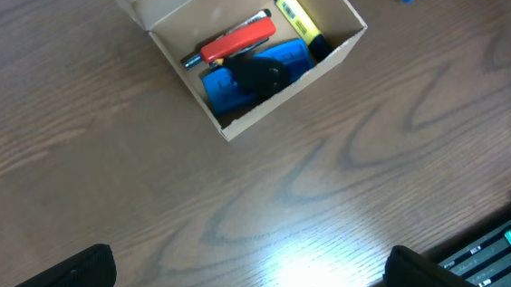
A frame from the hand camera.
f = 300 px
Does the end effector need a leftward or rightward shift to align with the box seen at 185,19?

left

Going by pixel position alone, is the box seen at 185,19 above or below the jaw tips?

above

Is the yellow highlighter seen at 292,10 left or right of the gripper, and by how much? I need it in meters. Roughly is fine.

right 0.06 meters

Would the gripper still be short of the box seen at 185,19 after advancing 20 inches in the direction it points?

nope

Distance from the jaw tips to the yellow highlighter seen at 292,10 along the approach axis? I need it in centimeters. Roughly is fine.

37 centimeters

